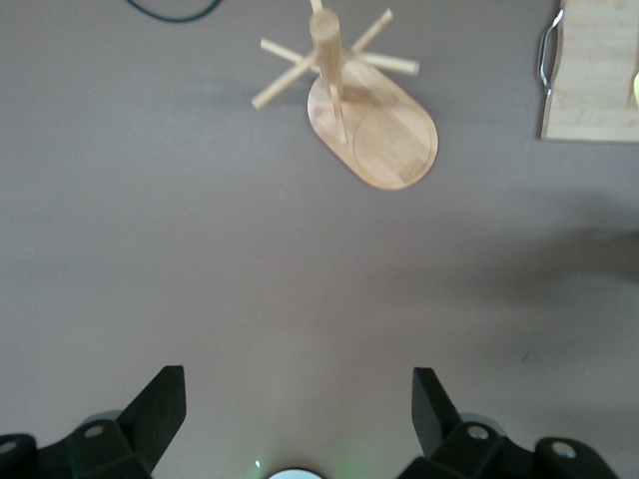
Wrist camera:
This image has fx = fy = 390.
Taking depth into account, what's the distance between point (200, 440) and point (187, 383)?
[A] 24.5 centimetres
[B] 11.7 centimetres
Answer: B
Depth of point (315, 254) from the viewer?
[A] 63.8 centimetres
[B] 30.8 centimetres
[C] 7.2 centimetres
[D] 14.8 centimetres
Answer: A
depth of point (130, 261)
[A] 65.7 centimetres
[B] 137.8 centimetres
Answer: A
So how far is point (130, 261) from point (315, 254)?
[A] 57.5 centimetres
[B] 17.4 centimetres
[C] 31.6 centimetres
Answer: C
what depth is point (228, 429) at
[A] 43.6 centimetres
[B] 70.7 centimetres
[C] 114.7 centimetres
Answer: B
Compute the depth of point (187, 383) in camera coordinates.
[A] 69.4 centimetres
[B] 40.2 centimetres
Answer: A
